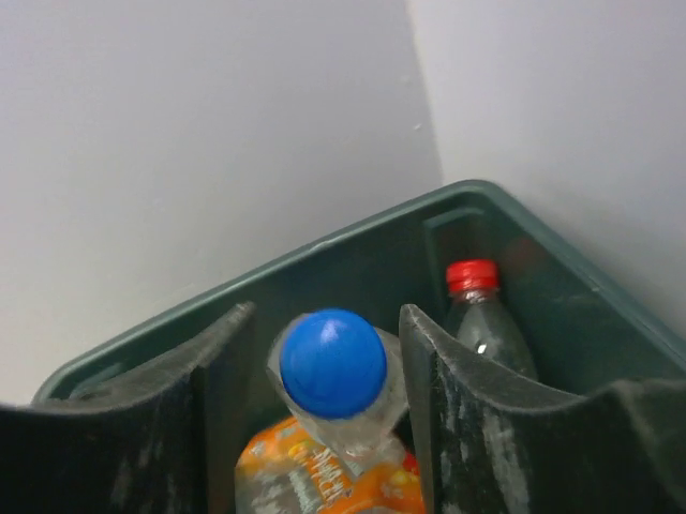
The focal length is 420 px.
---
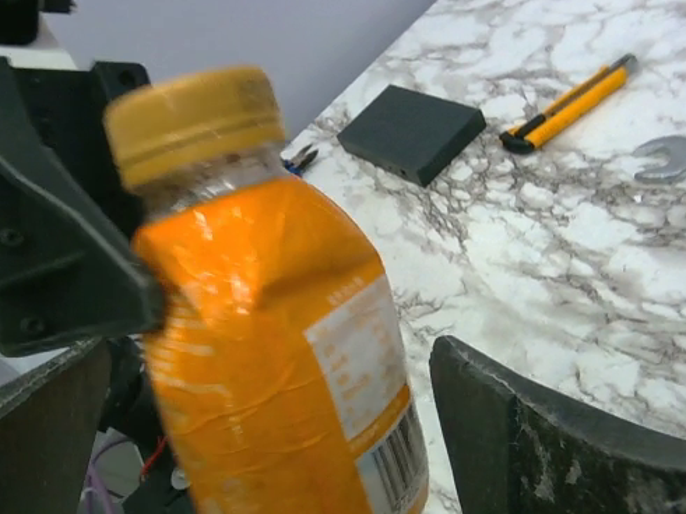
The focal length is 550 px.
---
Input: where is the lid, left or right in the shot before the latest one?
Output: right
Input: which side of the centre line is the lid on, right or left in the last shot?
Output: left
